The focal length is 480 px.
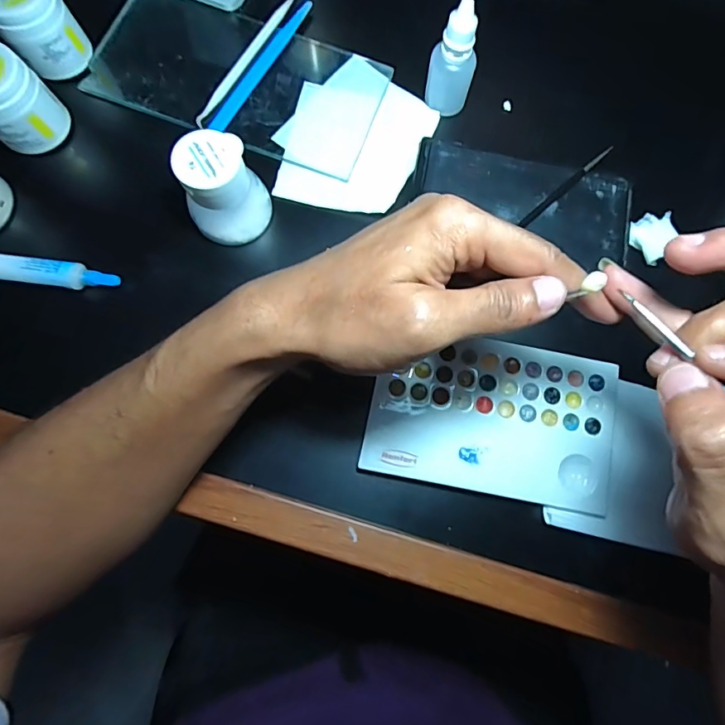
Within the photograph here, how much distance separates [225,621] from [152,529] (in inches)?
12.17

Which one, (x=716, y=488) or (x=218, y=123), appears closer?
(x=716, y=488)

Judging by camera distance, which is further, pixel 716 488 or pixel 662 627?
pixel 662 627

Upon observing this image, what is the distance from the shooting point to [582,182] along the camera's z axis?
30.9cm

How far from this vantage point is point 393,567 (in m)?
0.287

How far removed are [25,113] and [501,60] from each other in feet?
1.173

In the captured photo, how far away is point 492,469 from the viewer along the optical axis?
285mm

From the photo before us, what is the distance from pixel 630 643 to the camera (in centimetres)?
26.8

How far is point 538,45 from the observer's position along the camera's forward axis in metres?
0.376

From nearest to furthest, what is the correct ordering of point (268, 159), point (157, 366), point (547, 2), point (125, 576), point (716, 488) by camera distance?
1. point (716, 488)
2. point (157, 366)
3. point (268, 159)
4. point (547, 2)
5. point (125, 576)

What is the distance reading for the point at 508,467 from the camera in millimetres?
286

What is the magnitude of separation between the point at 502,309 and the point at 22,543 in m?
0.226

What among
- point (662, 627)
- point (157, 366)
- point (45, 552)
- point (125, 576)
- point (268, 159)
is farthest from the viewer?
point (125, 576)

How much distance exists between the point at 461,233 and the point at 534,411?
15.2cm

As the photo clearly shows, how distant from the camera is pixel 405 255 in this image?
18.2 cm

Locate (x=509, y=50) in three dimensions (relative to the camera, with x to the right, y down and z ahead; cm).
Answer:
(12.8, -27.3, 38.3)

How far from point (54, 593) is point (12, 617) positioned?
0.059ft

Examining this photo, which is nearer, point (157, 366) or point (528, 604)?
point (157, 366)

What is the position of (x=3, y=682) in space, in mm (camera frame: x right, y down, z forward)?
(-172, 153, 263)

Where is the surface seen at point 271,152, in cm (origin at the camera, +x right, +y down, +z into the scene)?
(-6.2, -14.5, 32.2)

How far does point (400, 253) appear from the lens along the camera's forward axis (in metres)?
0.183

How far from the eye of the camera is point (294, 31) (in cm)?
33.8

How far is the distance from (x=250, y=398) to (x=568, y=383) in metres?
0.193
